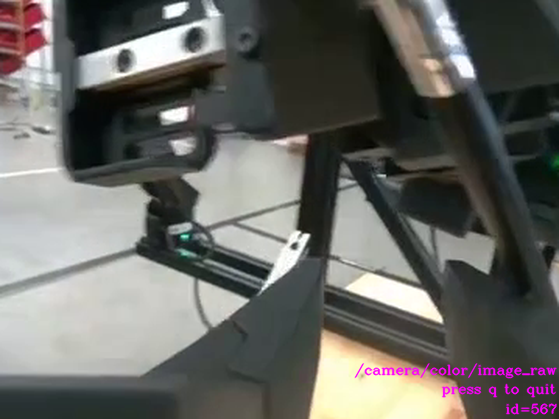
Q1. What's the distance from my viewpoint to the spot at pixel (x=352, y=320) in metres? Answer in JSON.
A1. {"value_m": 0.58}

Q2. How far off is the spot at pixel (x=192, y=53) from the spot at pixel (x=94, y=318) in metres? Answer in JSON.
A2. {"value_m": 2.22}

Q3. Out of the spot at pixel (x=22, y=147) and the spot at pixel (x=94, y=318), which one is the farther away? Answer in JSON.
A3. {"value": "spot at pixel (x=22, y=147)"}

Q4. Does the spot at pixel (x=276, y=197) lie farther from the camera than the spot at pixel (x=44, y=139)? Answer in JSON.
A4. {"value": false}

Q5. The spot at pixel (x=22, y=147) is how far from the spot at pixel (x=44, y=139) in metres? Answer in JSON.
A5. {"value_m": 0.34}

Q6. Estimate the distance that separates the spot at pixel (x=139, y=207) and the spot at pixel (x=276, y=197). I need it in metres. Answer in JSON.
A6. {"value_m": 1.01}

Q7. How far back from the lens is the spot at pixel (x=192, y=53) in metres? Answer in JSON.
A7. {"value_m": 0.12}

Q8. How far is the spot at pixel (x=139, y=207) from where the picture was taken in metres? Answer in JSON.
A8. {"value_m": 3.53}

